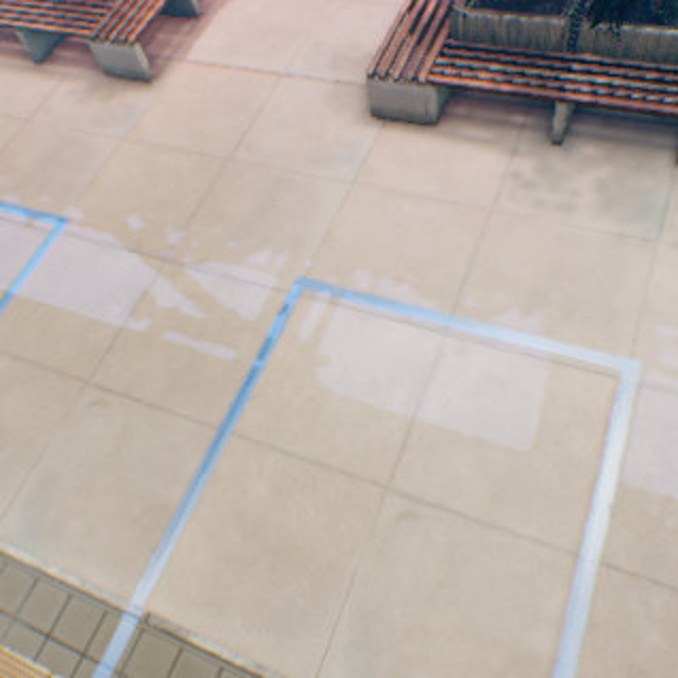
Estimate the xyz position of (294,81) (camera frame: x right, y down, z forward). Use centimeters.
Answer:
(-55, -314, 820)

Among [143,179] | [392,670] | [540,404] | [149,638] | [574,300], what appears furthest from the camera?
[143,179]

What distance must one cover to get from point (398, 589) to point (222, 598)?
1.34 m

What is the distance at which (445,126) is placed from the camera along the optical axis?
7418 millimetres

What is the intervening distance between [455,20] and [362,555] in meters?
5.39

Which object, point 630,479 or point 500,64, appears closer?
point 630,479

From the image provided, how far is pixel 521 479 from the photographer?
5321mm

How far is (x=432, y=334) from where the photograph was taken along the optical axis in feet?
20.0

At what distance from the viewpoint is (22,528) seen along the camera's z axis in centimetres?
573

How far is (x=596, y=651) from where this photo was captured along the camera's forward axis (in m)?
4.66

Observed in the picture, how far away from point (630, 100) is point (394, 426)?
3.81 metres

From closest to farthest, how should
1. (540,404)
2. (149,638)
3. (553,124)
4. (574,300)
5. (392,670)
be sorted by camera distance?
(392,670)
(149,638)
(540,404)
(574,300)
(553,124)

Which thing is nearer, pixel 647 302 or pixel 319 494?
pixel 319 494

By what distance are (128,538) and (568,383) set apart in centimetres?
382

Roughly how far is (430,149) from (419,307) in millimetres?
2022

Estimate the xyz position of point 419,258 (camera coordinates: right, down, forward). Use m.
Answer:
(0.77, -0.78, 6.55)

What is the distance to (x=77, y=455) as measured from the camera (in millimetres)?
6000

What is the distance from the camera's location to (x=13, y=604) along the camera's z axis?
5.43 metres

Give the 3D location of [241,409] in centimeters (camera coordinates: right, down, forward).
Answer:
(-87, 61, 600)

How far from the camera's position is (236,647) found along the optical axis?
5.00 meters

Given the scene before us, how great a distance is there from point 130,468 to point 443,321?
3031 millimetres

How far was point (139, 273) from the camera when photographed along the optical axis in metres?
6.99

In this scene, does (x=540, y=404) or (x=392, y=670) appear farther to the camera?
(x=540, y=404)
